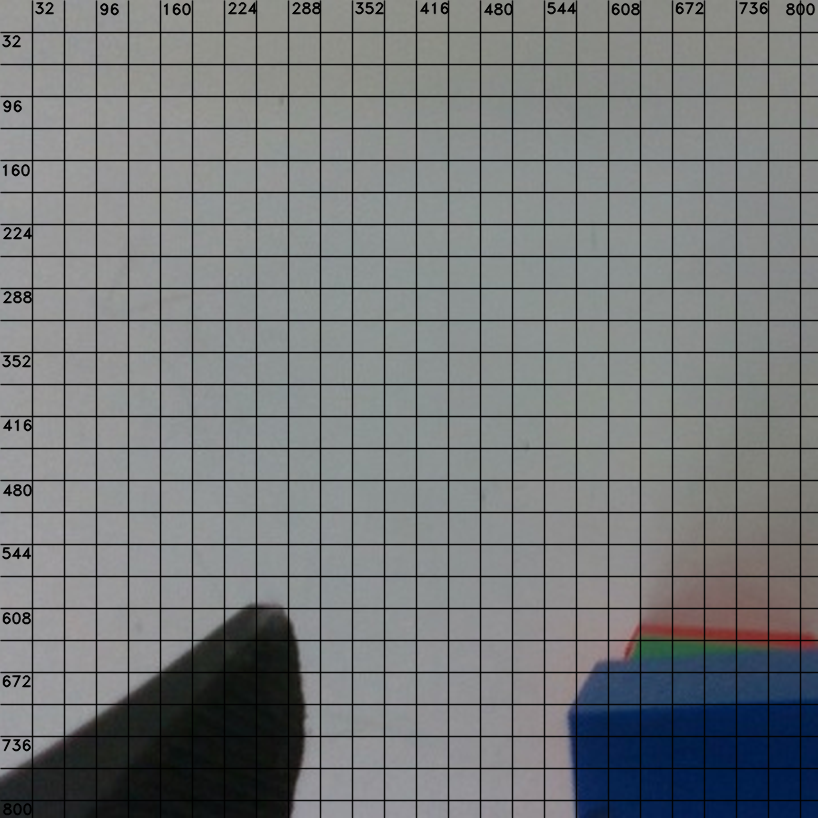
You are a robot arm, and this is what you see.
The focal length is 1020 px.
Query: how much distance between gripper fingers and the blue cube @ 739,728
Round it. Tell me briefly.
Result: The Euclidean distance from the gripper fingertips to the blue cube @ 739,728 is 2 inches.
